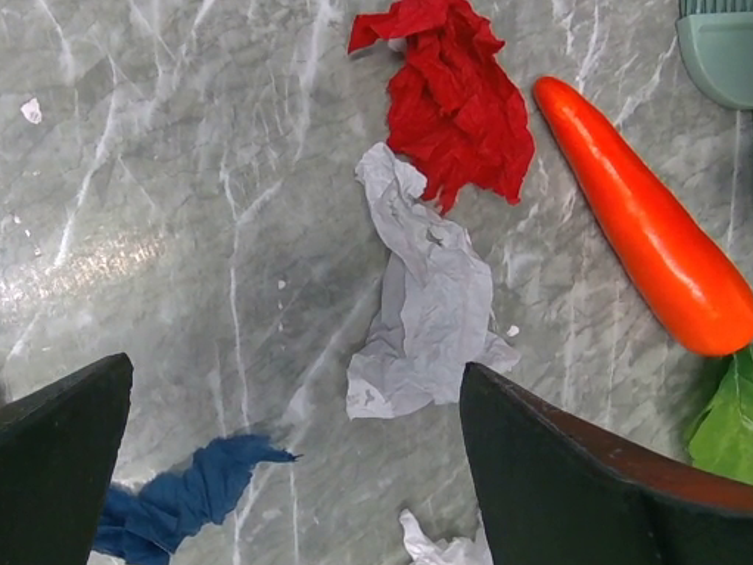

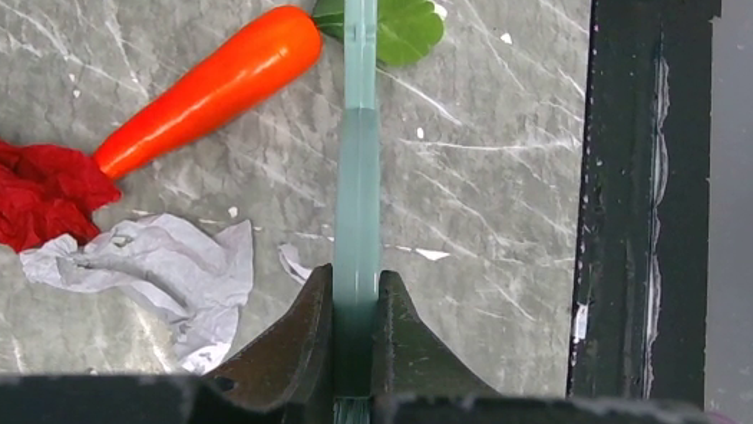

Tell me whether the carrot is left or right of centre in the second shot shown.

left

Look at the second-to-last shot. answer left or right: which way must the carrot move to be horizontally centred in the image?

left

